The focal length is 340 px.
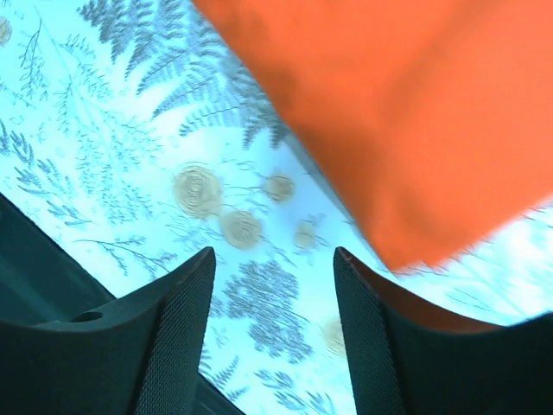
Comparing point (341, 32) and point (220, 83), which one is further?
point (220, 83)

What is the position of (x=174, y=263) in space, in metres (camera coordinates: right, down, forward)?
(-0.075, 0.038, 0.249)

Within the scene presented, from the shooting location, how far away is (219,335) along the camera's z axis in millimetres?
257

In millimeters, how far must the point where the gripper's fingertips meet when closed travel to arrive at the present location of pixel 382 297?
67

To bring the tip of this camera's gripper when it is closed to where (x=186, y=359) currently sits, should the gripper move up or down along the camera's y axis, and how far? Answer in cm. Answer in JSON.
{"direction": "down", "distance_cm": 2.5}

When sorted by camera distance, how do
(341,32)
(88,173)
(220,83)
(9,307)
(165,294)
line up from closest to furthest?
(165,294)
(341,32)
(220,83)
(88,173)
(9,307)

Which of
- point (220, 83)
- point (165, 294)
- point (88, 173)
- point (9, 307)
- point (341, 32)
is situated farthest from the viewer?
point (9, 307)

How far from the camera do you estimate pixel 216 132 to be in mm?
220

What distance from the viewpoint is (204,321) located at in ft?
0.41

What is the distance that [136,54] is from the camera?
0.711ft

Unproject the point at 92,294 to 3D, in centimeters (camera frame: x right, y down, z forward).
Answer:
(-14.7, 6.6, 26.9)

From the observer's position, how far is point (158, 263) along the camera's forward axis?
0.824ft

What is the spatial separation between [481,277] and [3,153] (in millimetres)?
347

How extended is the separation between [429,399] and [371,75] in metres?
0.16

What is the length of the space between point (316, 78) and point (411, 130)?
59 mm

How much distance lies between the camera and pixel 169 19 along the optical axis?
8.18 inches

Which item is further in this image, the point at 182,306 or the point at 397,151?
the point at 397,151

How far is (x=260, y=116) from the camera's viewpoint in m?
0.21

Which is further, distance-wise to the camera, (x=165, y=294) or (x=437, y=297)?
(x=437, y=297)

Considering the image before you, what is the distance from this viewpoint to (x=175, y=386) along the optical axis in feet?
0.30

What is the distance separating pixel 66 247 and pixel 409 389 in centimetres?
27.4

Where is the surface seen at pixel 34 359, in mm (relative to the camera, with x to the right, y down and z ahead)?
(-32, 19, 44)

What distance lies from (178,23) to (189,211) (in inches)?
4.69

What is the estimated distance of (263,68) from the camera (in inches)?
7.77

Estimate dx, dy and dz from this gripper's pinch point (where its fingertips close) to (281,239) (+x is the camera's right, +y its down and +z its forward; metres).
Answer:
(0.004, 0.000, 0.081)

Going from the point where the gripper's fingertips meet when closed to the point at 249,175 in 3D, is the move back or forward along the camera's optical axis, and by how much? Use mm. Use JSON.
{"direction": "forward", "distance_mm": 74}

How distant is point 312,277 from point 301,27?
0.505ft
